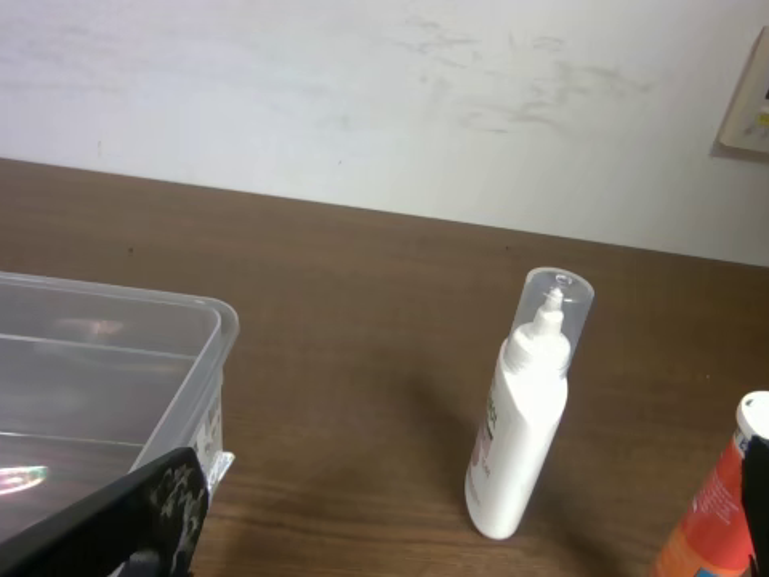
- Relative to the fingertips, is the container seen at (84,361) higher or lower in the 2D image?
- The container seen at (84,361) is higher in the 2D image.
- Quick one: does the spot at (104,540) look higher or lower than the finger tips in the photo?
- In the photo, the spot at (104,540) appears lower than the finger tips.
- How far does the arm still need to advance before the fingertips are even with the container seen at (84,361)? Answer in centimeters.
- 14.7 cm or so.
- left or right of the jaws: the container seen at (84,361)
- That's left.
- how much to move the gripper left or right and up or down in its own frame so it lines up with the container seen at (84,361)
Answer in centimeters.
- Move the gripper 18.6 cm to the left and 7.1 cm down.
